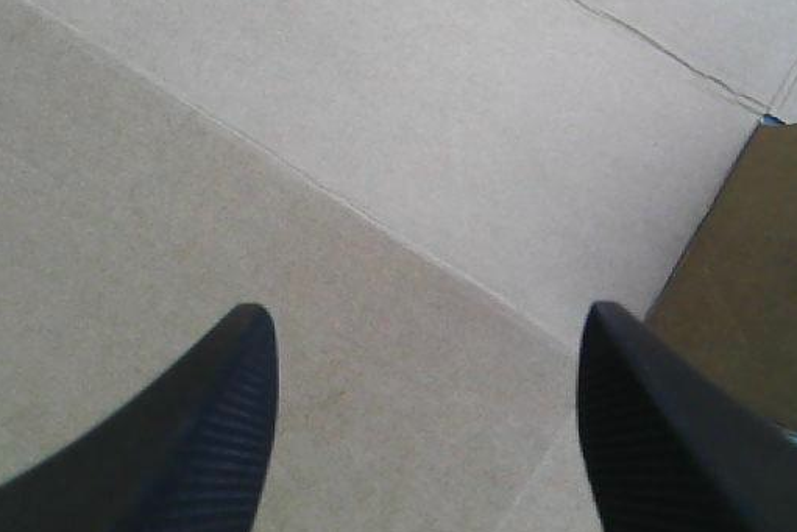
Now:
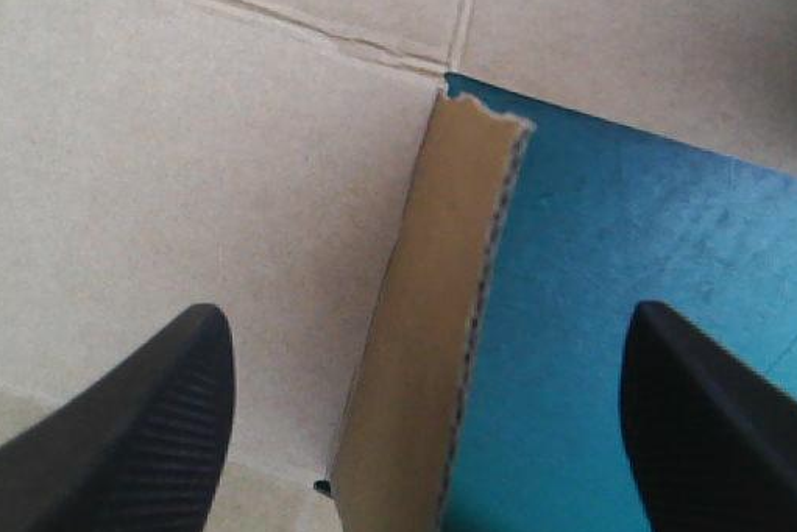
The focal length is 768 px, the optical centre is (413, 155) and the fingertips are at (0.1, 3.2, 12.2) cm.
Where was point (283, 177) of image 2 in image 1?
[636, 151]
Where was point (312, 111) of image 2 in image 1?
[667, 114]
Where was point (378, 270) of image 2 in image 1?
[687, 232]
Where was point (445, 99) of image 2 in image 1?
[770, 127]
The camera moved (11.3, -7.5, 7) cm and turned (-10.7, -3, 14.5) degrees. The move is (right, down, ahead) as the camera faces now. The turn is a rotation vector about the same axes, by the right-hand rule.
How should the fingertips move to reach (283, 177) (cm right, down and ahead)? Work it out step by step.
Match in image 1: (636, 151)
Lens distortion: small
Corrected for the turn = (636, 151) rotated by (10.7, 3, -14.5) degrees = (659, -58)
Shift in x = 659 - 283 = 376 px
Pixels from centre = 659 - 413 = 246 px
Depth = (focal length · move right - pixels from centre · move ahead) / shift = (768 · 11.3 - 246 · 7) / 376 = (8678.4 - 1722) / 376 = 6956.4 / 376 = 18.5 cm
Right of the camera = (x - centre x) · depth / focal length = (283 - 413) · 18.5 / 768 = -3.1 cm
Down from the camera = (y - centre y) · depth / focal length = (177 - 155) · 18.5 / 768 = 0.5 cm
Offset = (right, down, depth) - fingertips = (-3.1, 0.5, 18.5) - (0.1, 3.2, 12.2) = (-3.2, -2.7, 6.3) cm
Would the fingertips close on that exact spot? no
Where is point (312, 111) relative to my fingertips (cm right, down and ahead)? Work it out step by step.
Match in image 1: (667, 114)
Lens distortion: small
Corrected for the turn = (667, 114) rotated by (10.7, 3, -14.5) degrees = (684, -106)
Shift in x = 684 - 312 = 372 px
Pixels from centre = 684 - 413 = 271 px
Depth = (focal length · move right - pixels from centre · move ahead) / shift = (768 · 11.3 - 271 · 7) / 372 = (8678.4 - 1897) / 372 = 6781.4 / 372 = 18.2 cm
Right of the camera = (x - centre x) · depth / focal length = (312 - 413) · 18.2 / 768 = -2.4 cm
Down from the camera = (y - centre y) · depth / focal length = (111 - 155) · 18.2 / 768 = -1.0 cm
Offset = (right, down, depth) - fingertips = (-2.4, -1.0, 18.2) - (0.1, 3.2, 12.2) = (-2.5, -4.2, 6.0) cm
Would the fingertips close on that exact spot? no
